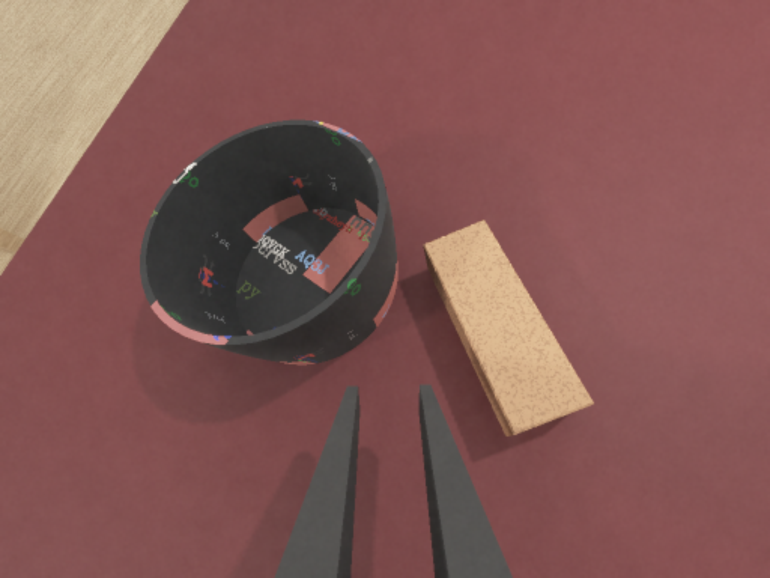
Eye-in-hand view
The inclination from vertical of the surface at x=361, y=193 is 6 deg.
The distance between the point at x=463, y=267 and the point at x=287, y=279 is 4.2 in.
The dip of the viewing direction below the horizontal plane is 64 deg.
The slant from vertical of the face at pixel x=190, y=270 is 5 deg.
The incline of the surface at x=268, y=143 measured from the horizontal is 88 deg.
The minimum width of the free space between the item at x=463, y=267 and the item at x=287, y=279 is 0.5 in.
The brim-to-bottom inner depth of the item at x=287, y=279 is 2.4 in.
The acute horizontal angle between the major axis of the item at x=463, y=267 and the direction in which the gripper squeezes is 72 deg.
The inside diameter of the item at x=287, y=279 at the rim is 4.3 in.
